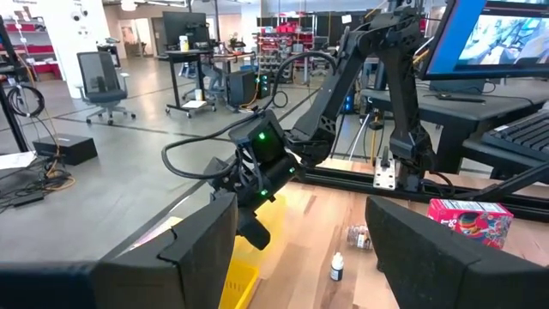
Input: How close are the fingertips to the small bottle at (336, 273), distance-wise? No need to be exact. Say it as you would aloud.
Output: three hundred seventy-four millimetres
